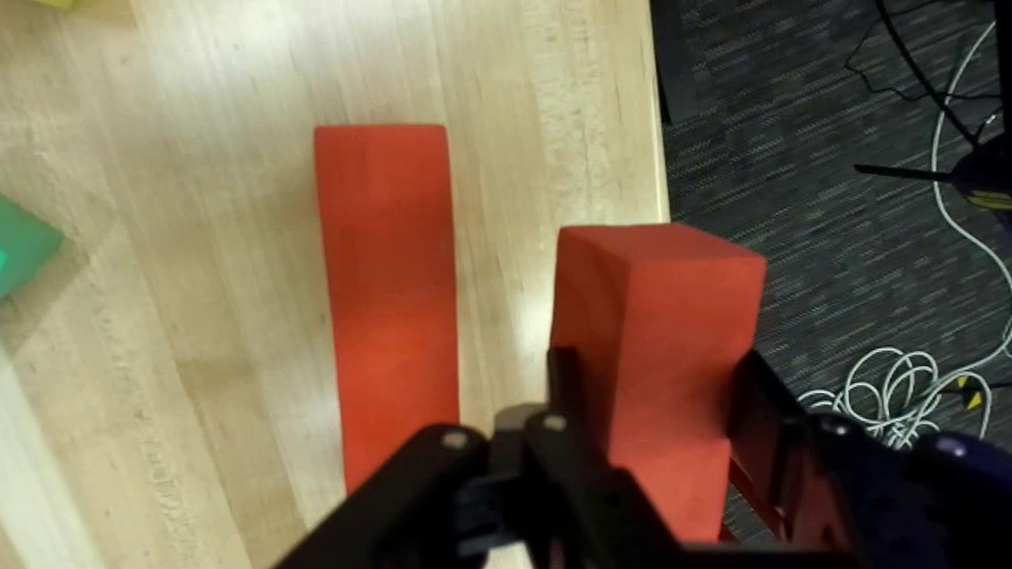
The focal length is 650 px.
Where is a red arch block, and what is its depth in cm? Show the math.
Location: (392, 285)
Opposite edges: (330, 311), (455, 299)
Span in the image = √((455 - 330)² + (311 - 299)²) = 126 px
True span ≈ 3.5 cm
Depth = focal length · true span / span in the image = 650 · 3.5 / 126 = 18.1 cm
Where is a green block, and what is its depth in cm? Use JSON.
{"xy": [9, 249], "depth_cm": 19.6}
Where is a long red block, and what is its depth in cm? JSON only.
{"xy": [681, 339], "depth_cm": 15.0}
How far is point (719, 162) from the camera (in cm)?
134.5
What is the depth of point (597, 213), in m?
0.273
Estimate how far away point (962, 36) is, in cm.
137.6
